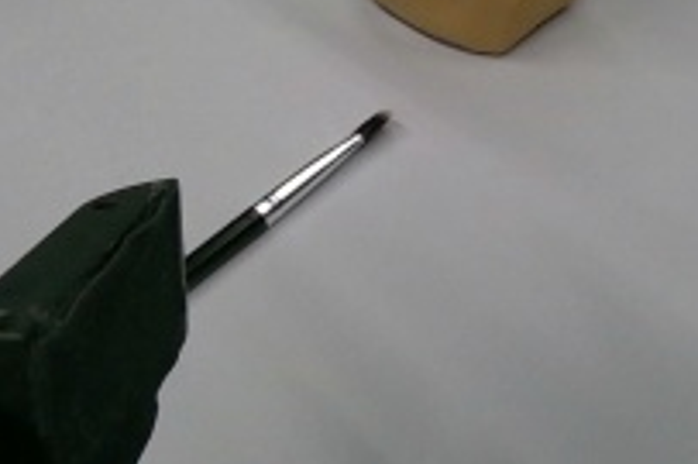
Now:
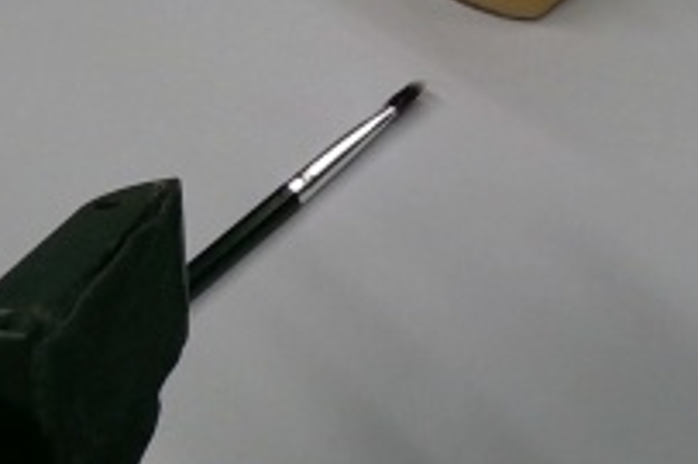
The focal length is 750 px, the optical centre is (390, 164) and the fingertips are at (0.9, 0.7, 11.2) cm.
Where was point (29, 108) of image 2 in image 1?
[8, 130]
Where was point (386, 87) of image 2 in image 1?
[355, 116]
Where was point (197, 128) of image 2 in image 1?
[171, 152]
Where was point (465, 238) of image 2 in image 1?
[428, 259]
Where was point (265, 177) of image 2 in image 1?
[234, 200]
